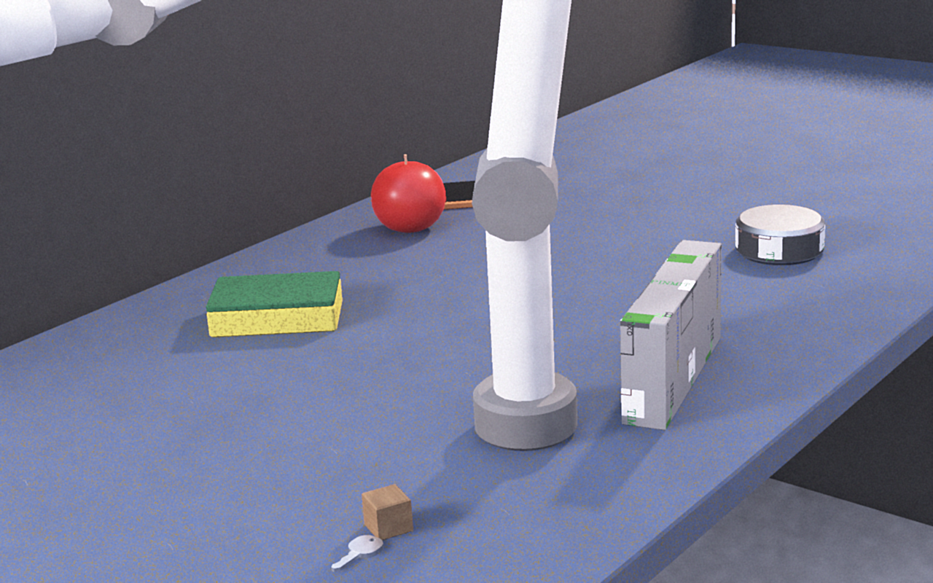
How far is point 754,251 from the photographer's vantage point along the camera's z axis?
4.649 ft

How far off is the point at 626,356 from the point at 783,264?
0.368m

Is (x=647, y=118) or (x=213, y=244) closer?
(x=213, y=244)

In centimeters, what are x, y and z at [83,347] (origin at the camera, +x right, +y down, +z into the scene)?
(-34.1, 5.0, 131.8)

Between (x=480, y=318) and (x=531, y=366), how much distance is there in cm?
25.3

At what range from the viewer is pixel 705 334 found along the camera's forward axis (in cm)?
120.7

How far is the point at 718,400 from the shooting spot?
1155 mm

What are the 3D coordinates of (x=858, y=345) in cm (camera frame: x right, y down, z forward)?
(32.7, 4.5, 123.6)

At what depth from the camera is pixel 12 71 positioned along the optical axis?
130.8 cm

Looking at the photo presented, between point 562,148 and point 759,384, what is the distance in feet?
2.279

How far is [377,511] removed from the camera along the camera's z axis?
0.978 meters

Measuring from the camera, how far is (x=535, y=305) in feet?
3.503

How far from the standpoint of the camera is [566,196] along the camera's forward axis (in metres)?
1.642

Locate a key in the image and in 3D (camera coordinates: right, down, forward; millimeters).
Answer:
[360, 550], at (-70, 170, 971)

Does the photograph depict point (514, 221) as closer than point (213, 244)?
Yes

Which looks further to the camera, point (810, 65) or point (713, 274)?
point (810, 65)

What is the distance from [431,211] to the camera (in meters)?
1.529

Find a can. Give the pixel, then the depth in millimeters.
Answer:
[780, 235], 1400 millimeters

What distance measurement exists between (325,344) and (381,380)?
0.313 feet
